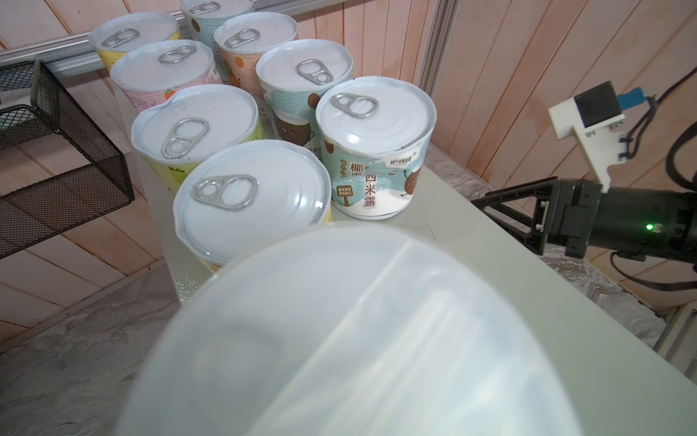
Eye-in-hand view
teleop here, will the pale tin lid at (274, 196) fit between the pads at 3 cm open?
No
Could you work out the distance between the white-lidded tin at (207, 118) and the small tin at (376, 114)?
10.9 cm
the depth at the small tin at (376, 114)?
15.7 cm
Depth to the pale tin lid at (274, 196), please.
12.1 cm
